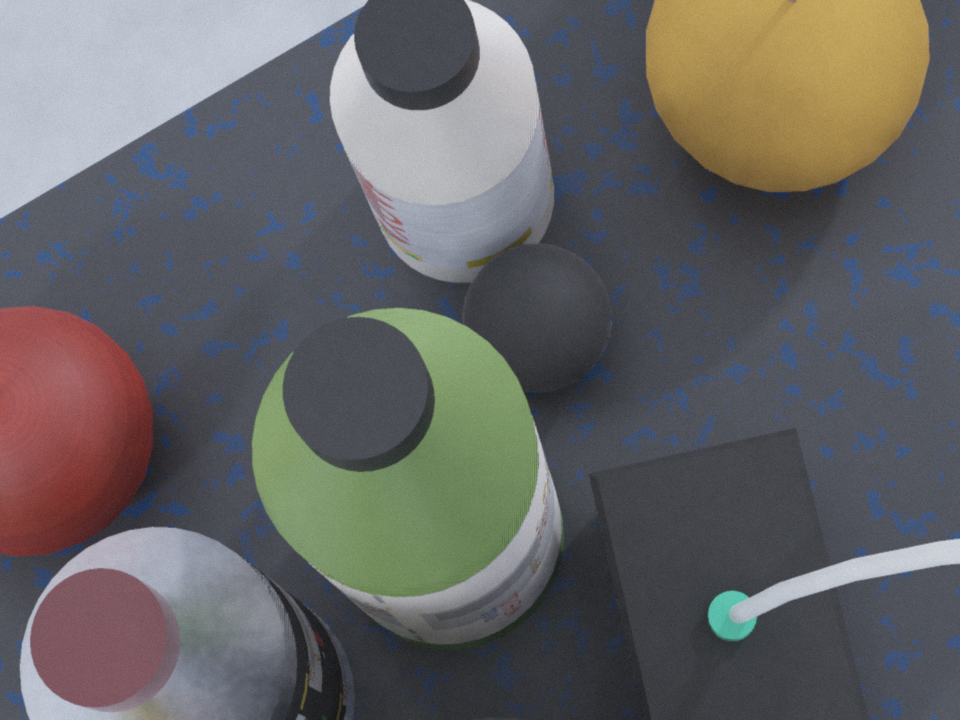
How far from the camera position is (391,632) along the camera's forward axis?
60.6 cm

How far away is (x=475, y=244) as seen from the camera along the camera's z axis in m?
0.599

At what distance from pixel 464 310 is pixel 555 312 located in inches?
1.19

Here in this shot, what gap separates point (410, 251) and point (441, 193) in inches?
2.54

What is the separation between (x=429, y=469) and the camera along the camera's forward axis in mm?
455

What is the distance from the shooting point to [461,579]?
0.494 meters

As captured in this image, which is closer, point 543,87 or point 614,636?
point 614,636

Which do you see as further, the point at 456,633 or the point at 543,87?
the point at 543,87

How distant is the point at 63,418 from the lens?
572 mm

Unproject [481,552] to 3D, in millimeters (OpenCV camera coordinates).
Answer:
(0, 44, 480)

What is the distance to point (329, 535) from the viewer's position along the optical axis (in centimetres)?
47.1

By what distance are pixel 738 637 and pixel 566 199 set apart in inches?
6.32

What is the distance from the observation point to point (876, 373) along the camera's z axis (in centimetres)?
61.6

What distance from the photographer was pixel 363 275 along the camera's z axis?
2.092 ft

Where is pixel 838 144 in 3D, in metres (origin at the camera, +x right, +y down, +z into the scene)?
(0.098, -0.059, 0.579)

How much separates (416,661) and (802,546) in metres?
0.125

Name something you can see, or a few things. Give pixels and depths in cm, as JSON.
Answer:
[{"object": "bottle", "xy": [444, 133], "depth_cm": 53.6}]

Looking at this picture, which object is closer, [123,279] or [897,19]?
[897,19]
